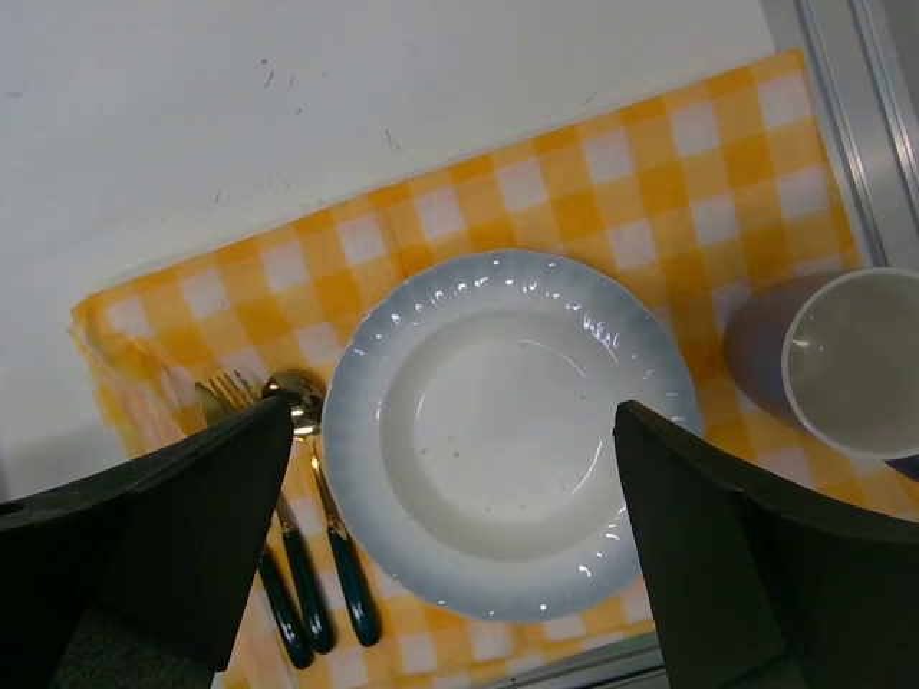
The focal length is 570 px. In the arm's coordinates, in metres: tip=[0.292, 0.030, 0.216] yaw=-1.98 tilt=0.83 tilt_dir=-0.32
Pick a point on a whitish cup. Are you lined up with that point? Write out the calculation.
Whitish cup: at (822, 348)
Spot straight below the gripper: (496, 359)
Offset right in the image ≈ 0.187 m
Offset up in the image ≈ 0.008 m
Image right, in the arm's axes = (cos(yaw), sin(yaw)) = (cos(-1.98), sin(-1.98)) = (-0.398, -0.917)
Image up, in the arm's axes = (-sin(yaw), cos(yaw)) = (0.917, -0.398)
Move = offset right * image right + offset up * image up = 0.187 * (-0.398, -0.917) + 0.008 * (0.917, -0.398) = (-0.067, -0.175) m
Target = tip + move = (0.292, 0.030) + (-0.067, -0.175) = (0.225, -0.145) m
Length of the move = sqrt((-0.067)^2 + (-0.175)^2) = 0.187 m
Lined up (within 0.02 m)? 0.187 >= 0.02, so no
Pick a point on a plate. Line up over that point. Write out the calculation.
Plate: at (480, 386)
Spot straight below the gripper: (496, 359)
Offset right in the image ≈ -0.009 m
Offset up in the image ≈ -0.017 m
Image right, in the arm's axes = (cos(yaw), sin(yaw)) = (cos(-1.98), sin(-1.98)) = (-0.398, -0.917)
Image up, in the arm's axes = (-sin(yaw), cos(yaw)) = (0.917, -0.398)
Move = offset right * image right + offset up * image up = -0.009 * (-0.398, -0.917) + (-0.017) * (0.917, -0.398) = (-0.012, 0.015) m
Target = tip + move = (0.292, 0.030) + (-0.012, 0.015) = (0.280, 0.045) m
Length of the move = sqrt((-0.012)^2 + 0.015^2) = 0.019 m
Already lined up (within 0.02 m)? 0.019 < 0.02, so yes
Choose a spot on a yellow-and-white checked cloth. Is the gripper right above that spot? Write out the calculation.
Yellow-and-white checked cloth: at (697, 194)
Spot straight below the gripper: (496, 359)
Offset right in the image ≈ 0.114 m
Offset up in the image ≈ 0.095 m
Image right, in the arm's axes = (cos(yaw), sin(yaw)) = (cos(-1.98), sin(-1.98)) = (-0.398, -0.917)
Image up, in the arm's axes = (-sin(yaw), cos(yaw)) = (0.917, -0.398)
Move = offset right * image right + offset up * image up = 0.114 * (-0.398, -0.917) + 0.095 * (0.917, -0.398) = (0.042, -0.142) m
Target = tip + move = (0.292, 0.030) + (0.042, -0.142) = (0.334, -0.112) m
Length of the move = sqrt(0.042^2 + (-0.142)^2) = 0.148 m
Lined up (within 0.02 m)? 0.148 >= 0.02, so no
